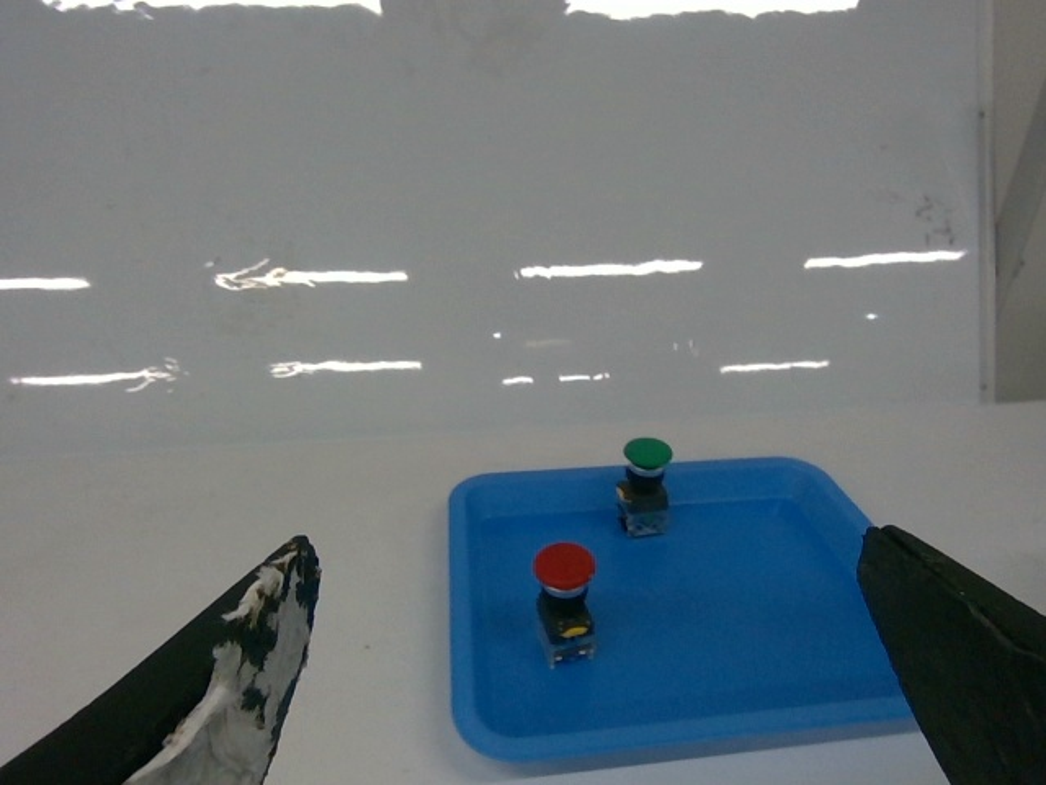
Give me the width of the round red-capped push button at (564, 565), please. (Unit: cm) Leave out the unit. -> 3.8
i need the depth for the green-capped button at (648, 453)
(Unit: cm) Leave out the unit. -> 51.4
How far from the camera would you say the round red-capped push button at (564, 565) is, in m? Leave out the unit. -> 0.401
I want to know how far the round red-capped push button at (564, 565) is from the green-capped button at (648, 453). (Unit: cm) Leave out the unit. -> 14.6
